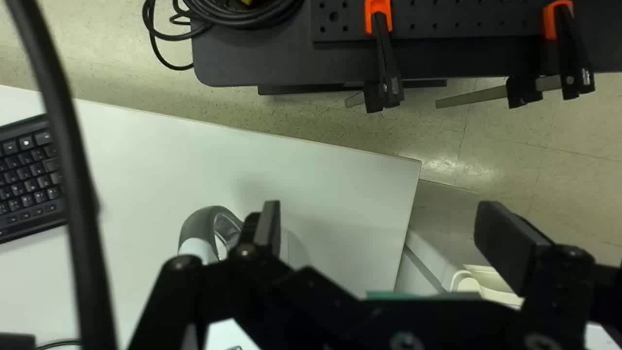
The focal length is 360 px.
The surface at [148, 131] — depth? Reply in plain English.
The scene depth at the surface at [148, 131] is 0.535 metres.

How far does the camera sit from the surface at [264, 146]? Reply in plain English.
Relative to the camera, the surface at [264, 146] sits at a depth of 0.547 metres.

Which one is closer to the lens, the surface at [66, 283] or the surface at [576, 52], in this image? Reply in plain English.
Looking at the surface at [66, 283] and the surface at [576, 52], what sits nearer the lens is the surface at [576, 52].

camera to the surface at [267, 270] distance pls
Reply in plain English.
From where the picture was taken, the surface at [267, 270] is about 0.106 metres away.

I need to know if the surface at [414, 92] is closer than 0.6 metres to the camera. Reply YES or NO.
NO

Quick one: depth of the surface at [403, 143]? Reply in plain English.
Looking through the camera, the surface at [403, 143] is about 1.521 metres away.

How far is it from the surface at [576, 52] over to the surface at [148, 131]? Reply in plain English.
The estimated distance from the surface at [148, 131] to the surface at [576, 52] is 0.567 metres.

